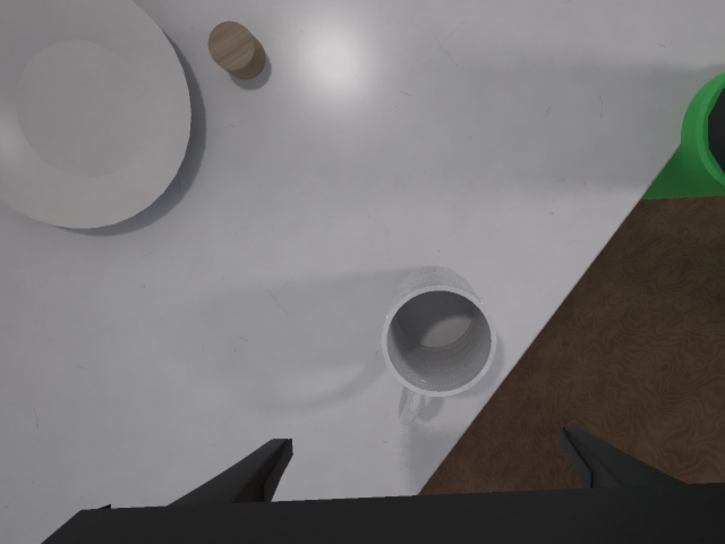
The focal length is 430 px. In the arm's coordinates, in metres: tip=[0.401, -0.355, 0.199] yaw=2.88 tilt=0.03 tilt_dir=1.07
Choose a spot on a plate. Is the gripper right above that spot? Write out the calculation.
Plate: at (68, 107)
Going straight down, the gripper lands at: (423, 314)
Offset right in the image ≈ -0.247 m
Offset up in the image ≈ 0.160 m
Image right, in the arm's axes = (cos(yaw), sin(yaw)) = (cos(2.88), sin(2.88)) = (-0.966, 0.259)
Image up, in the arm's axes = (-sin(yaw), cos(yaw)) = (-0.259, -0.966)
Move = offset right · image right + offset up · image up = -0.247 · (-0.966, 0.259) + 0.160 · (-0.259, -0.966) = (0.197, -0.219) m
Target = tip + move = (0.401, -0.355) + (0.197, -0.219) = (0.598, -0.574) m
Length of the move = √(0.197² + (-0.219)²) = 0.295 m
Lined up (within 0.02 m)? 0.295 ≥ 0.02, so no
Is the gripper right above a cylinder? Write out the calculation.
Cylinder: at (237, 50)
Going straight down, the gripper lands at: (423, 314)
Offset right in the image ≈ -0.117 m
Offset up in the image ≈ 0.187 m
Image right, in the arm's axes = (cos(yaw), sin(yaw)) = (cos(2.88), sin(2.88)) = (-0.966, 0.259)
Image up, in the arm's axes = (-sin(yaw), cos(yaw)) = (-0.259, -0.966)
Move = offset right · image right + offset up · image up = -0.117 · (-0.966, 0.259) + 0.187 · (-0.259, -0.966) = (0.065, -0.211) m
Target = tip + move = (0.401, -0.355) + (0.065, -0.211) = (0.466, -0.566) m
Length of the move = √(0.065² + (-0.211)²) = 0.221 m
Lined up (within 0.02 m)? 0.221 ≥ 0.02, so no
